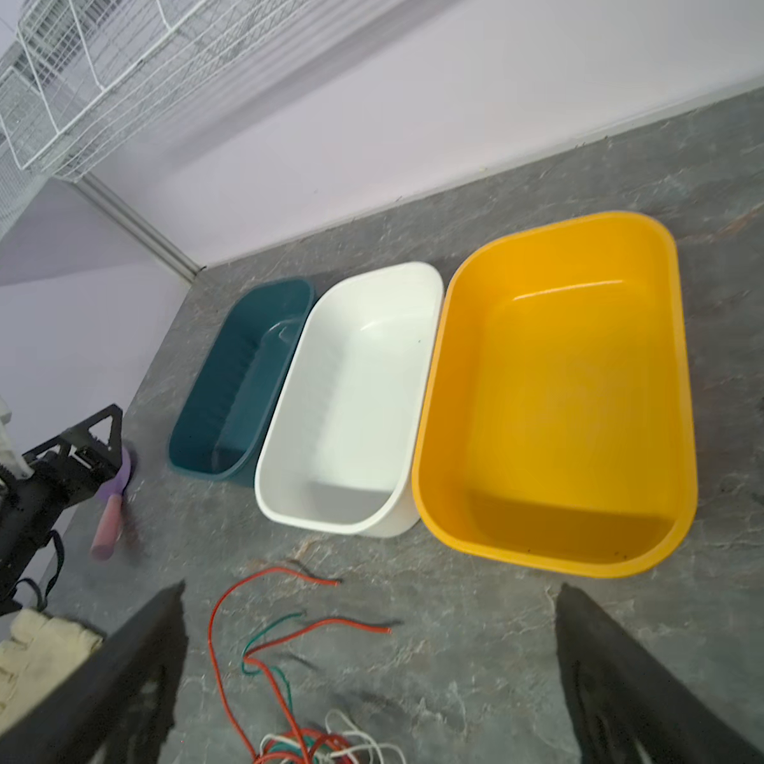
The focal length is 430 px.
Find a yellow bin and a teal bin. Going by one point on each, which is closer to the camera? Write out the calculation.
Yellow bin: pixel (555, 468), depth ≈ 31.5 cm
Teal bin: pixel (219, 431), depth ≈ 55.7 cm
Compare the depths: 31.5 < 55.7
Closer to the camera: yellow bin
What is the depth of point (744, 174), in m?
0.349
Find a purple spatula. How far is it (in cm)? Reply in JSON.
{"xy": [97, 550], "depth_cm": 53.8}
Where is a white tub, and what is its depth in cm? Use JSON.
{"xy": [334, 465], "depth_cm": 43.3}
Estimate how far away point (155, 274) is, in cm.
88.8
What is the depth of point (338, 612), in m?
0.359
